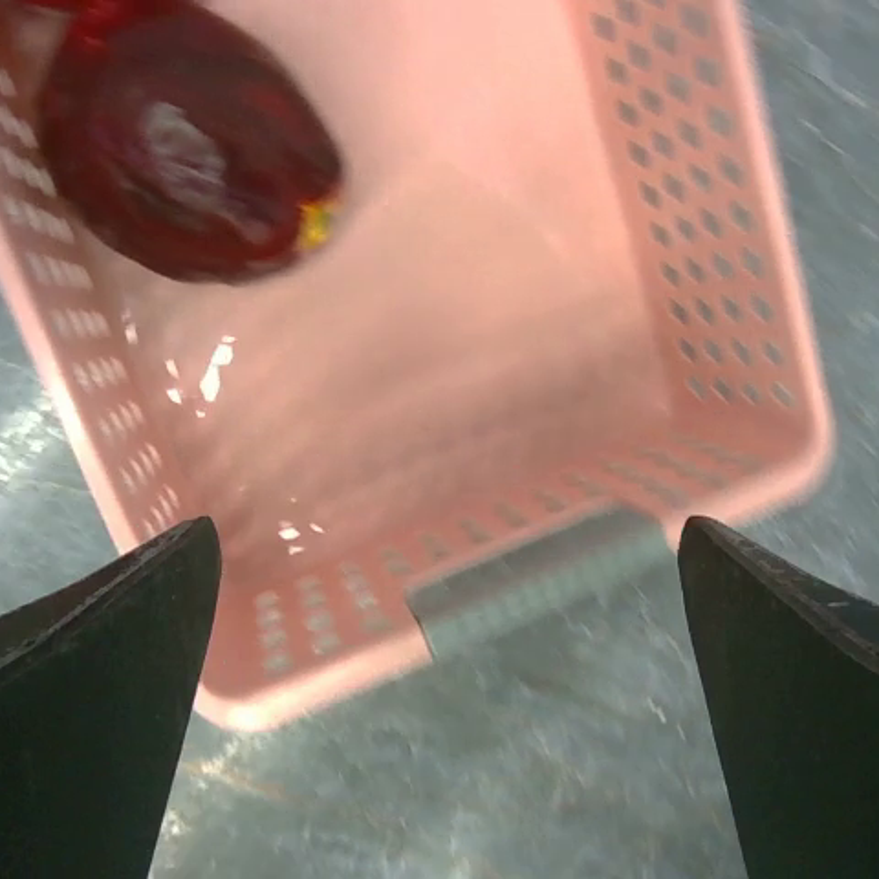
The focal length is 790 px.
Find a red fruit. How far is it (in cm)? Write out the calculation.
Location: (191, 151)
Edge pixels: (50, 75), (330, 215)
Apparent size = √((330 − 50)² + (215 − 75)²) = 313 px
Physical size ≈ 7.9 cm
Distance from the camera = focal length × physical size / apparent size = 790 × 7.9 / 313 = 19.9 cm
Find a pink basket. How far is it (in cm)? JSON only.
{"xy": [524, 367], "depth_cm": 30.4}
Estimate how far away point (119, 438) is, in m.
0.22
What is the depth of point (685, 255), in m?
0.28
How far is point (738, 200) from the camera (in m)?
0.24
